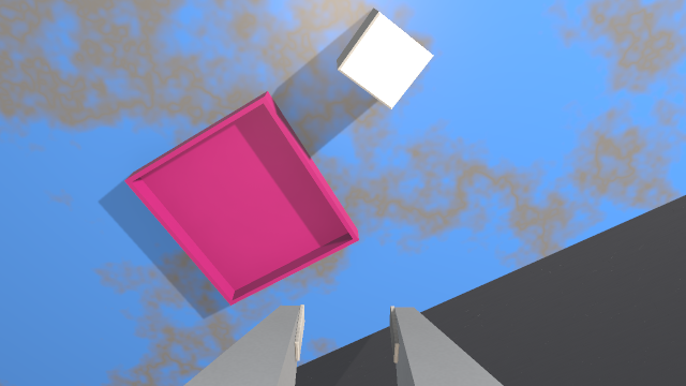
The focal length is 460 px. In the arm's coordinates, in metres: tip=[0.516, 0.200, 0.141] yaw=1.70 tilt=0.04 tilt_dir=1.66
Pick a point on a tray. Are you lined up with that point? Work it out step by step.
Tray: at (245, 201)
Where the gripper would land: (337, 115)
Error right in the image ≈ -0.071 m
Error up in the image ≈ -0.067 m
Image right, in the arm's axes = (cos(yaw), sin(yaw)) = (cos(1.70), sin(1.70)) = (-0.129, 0.992)
Image up, in the arm's axes = (-sin(yaw), cos(yaw)) = (-0.992, -0.129)
Move = error right · image right + error up · image up = -0.071 · (-0.129, 0.992) + (-0.067) · (-0.992, -0.129) = (0.076, -0.062) m
Target = tip + move = (0.516, 0.200) + (0.076, -0.062) = (0.592, 0.138) m
Length of the move = √(0.076² + (-0.062)²) = 0.098 m
Lined up (within 0.02 m)? 0.098 ≥ 0.02, so no
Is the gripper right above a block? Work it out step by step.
Block: at (383, 59)
Where the gripper would land: (337, 115)
Error right in the image ≈ 0.027 m
Error up in the image ≈ 0.047 m
Image right, in the arm's axes = (cos(yaw), sin(yaw)) = (cos(1.70), sin(1.70)) = (-0.129, 0.992)
Image up, in the arm's axes = (-sin(yaw), cos(yaw)) = (-0.992, -0.129)
Move = error right · image right + error up · image up = 0.027 · (-0.129, 0.992) + 0.047 · (-0.992, -0.129) = (-0.050, 0.021) m
Target = tip + move = (0.516, 0.200) + (-0.050, 0.021) = (0.466, 0.221) m
Length of the move = √((-0.050)² + 0.021²) = 0.054 m
Lined up (within 0.02 m)? 0.054 ≥ 0.02, so no
